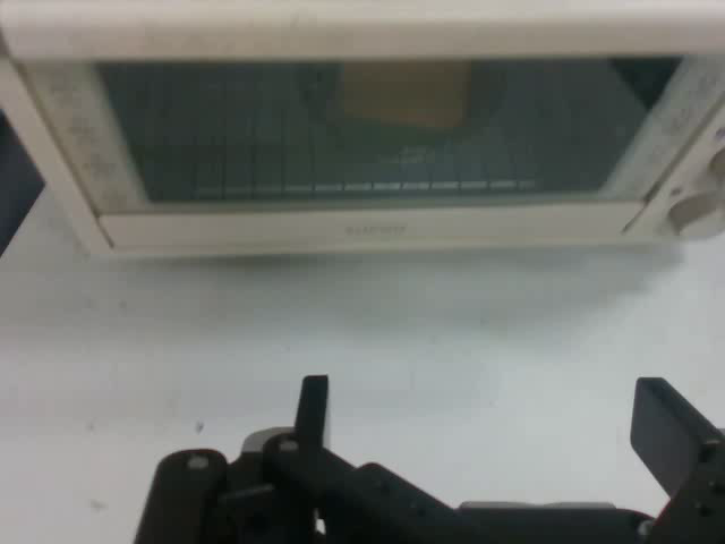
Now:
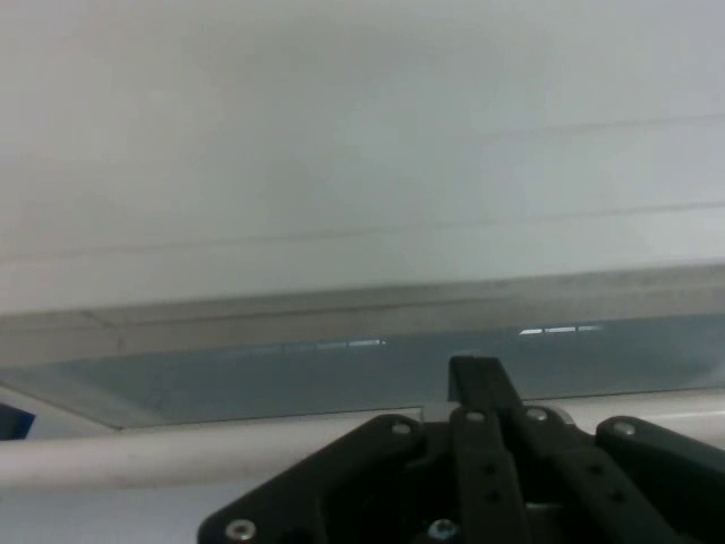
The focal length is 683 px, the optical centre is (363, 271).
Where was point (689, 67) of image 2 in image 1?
out of view
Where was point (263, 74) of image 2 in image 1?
out of view
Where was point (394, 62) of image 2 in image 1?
out of view
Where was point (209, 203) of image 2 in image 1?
out of view
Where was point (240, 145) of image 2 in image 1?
out of view
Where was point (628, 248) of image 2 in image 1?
out of view
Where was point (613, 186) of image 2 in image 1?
out of view
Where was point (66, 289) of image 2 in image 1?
out of view
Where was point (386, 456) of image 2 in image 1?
moved
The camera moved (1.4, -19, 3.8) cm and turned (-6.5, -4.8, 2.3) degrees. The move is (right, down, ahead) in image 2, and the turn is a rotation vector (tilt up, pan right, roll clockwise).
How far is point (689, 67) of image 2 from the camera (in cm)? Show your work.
Match in image 1: out of view, so can't triangulate
Estimated depth ≈ 25.0 cm
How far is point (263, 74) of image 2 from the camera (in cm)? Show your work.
Match in image 1: out of view, so can't triangulate
Estimated depth ≈ 26.0 cm
